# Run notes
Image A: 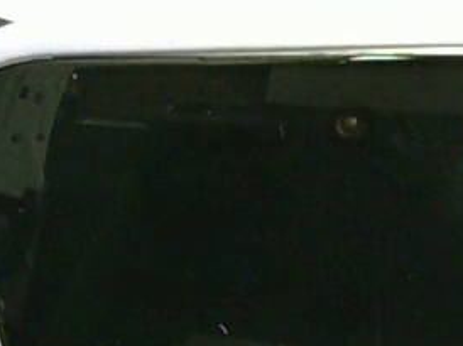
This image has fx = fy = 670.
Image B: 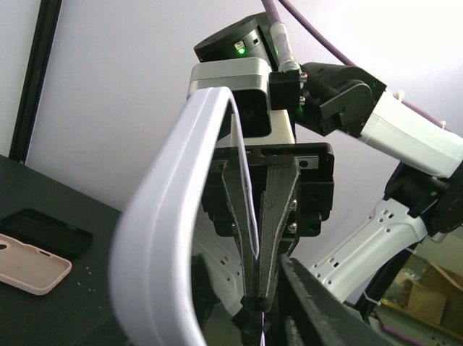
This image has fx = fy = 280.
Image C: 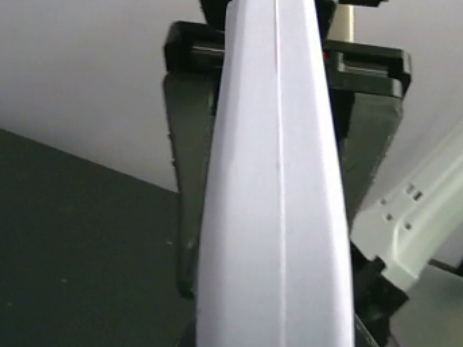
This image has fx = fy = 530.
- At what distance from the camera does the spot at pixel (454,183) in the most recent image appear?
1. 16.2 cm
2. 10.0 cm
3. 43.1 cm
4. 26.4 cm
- 3. 43.1 cm
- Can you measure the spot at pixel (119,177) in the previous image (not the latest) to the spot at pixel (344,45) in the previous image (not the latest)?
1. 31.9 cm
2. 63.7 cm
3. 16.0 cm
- 2. 63.7 cm
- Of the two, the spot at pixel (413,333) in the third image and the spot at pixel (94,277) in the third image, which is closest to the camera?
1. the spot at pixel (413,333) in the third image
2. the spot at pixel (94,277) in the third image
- 2. the spot at pixel (94,277) in the third image
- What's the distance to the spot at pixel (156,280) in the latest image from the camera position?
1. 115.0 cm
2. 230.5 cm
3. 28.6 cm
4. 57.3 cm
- 4. 57.3 cm
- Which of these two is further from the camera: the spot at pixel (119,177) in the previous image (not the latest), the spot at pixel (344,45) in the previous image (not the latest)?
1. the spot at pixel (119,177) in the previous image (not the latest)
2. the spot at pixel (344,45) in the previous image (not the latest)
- 1. the spot at pixel (119,177) in the previous image (not the latest)
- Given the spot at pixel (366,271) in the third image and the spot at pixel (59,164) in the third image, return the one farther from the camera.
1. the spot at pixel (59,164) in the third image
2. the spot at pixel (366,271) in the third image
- 1. the spot at pixel (59,164) in the third image
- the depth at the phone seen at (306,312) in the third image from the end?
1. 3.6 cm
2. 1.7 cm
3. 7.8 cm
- 3. 7.8 cm
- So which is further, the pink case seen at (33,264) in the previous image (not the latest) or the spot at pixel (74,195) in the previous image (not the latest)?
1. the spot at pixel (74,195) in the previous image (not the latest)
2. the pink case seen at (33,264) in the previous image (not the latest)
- 1. the spot at pixel (74,195) in the previous image (not the latest)
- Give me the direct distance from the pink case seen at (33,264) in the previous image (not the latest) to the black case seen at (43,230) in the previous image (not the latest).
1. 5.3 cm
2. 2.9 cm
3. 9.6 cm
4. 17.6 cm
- 3. 9.6 cm
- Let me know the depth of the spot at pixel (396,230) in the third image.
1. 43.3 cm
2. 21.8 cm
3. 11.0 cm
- 1. 43.3 cm
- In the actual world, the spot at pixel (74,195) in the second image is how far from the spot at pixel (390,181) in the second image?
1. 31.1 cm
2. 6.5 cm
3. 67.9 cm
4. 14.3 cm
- 3. 67.9 cm
